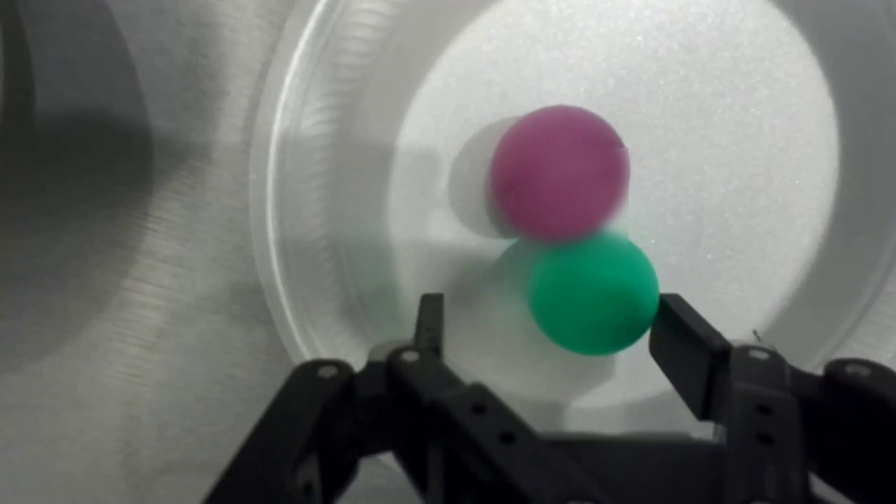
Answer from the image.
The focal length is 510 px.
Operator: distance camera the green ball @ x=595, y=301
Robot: 0.153 m
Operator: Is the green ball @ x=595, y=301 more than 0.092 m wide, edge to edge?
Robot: no
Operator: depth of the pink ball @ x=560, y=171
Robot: 0.139 m
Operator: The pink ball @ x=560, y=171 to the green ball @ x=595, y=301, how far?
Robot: 0.041 m
